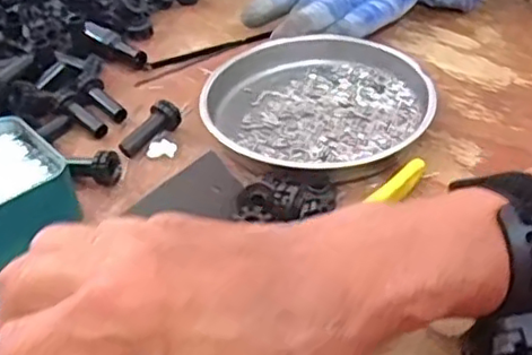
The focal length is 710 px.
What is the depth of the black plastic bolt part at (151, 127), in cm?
40.3
